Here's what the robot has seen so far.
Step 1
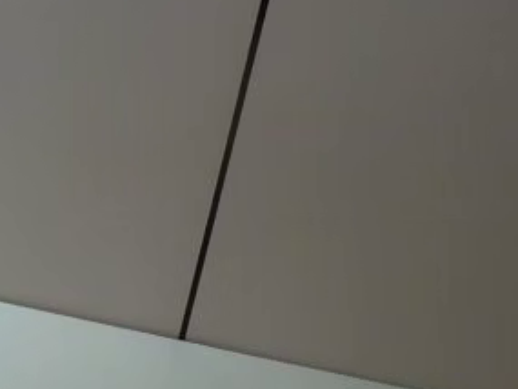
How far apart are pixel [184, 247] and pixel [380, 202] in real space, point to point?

0.115m.

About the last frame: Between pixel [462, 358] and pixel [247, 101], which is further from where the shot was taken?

Pixel [462, 358].

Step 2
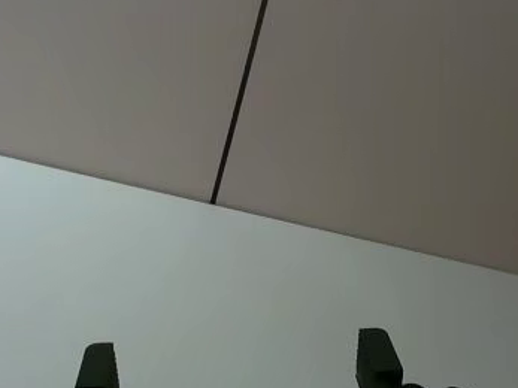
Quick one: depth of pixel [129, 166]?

0.450m.

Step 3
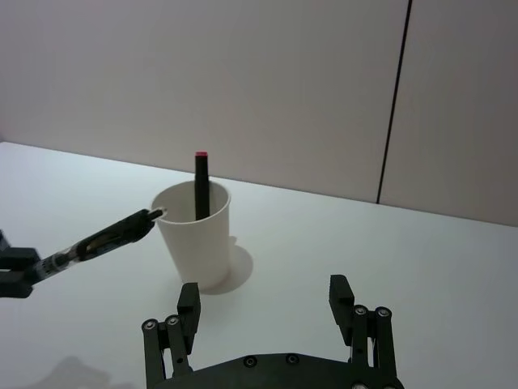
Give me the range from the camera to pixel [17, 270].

0.190m.

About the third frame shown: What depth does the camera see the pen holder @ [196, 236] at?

0.318m.

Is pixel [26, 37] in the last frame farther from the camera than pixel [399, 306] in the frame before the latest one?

Yes.

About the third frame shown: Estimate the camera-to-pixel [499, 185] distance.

0.407m.

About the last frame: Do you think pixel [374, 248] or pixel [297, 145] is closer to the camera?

Pixel [374, 248].

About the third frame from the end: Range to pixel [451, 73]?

0.376m.

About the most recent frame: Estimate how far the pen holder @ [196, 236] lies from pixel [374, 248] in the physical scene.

0.232m.

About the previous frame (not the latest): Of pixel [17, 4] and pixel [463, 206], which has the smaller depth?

Pixel [17, 4].

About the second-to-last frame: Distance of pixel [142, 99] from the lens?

0.417m.

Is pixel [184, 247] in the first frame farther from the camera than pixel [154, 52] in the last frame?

No.

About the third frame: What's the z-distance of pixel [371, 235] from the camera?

0.430m.

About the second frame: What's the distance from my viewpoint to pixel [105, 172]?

0.454m.

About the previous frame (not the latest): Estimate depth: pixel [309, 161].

0.436m.

